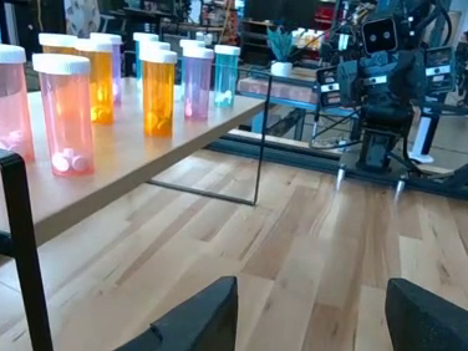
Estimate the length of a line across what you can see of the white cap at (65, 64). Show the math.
True size ≈ 2.9 cm
Endpoints: (32, 64), (90, 64)
Size in the image = 90 − 32 = 58 px
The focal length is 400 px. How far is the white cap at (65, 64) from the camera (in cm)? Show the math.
Depth = focal length × true size / size in the image = 400 × 2.9 / 58 = 20.0 cm
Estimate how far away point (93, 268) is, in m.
0.395
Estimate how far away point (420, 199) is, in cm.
68.4
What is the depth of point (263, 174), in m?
0.693
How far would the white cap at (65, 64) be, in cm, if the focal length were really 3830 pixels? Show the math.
Depth = focal length × true size / size in the image = 3830 × 2.9 / 58 = 191.5 cm
